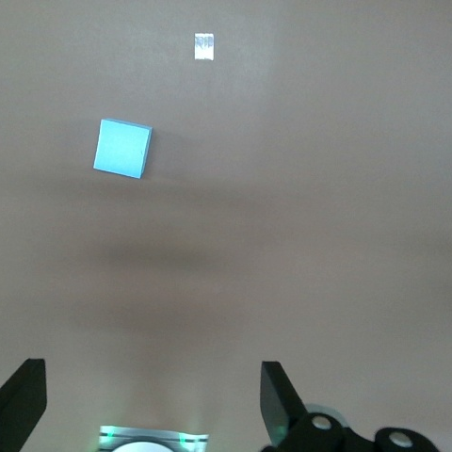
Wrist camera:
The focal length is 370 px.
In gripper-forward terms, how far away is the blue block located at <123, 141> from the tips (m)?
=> 0.300
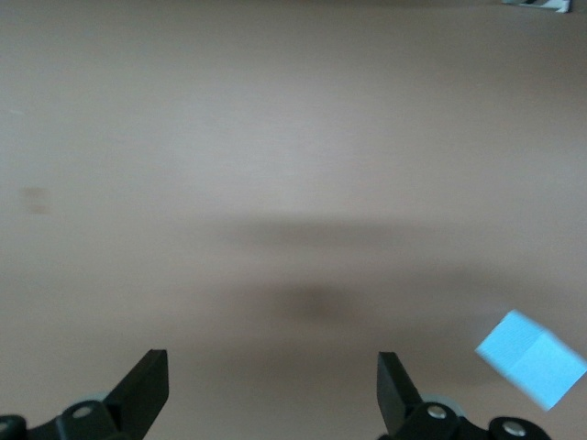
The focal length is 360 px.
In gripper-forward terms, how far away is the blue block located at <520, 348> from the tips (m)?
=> 0.200
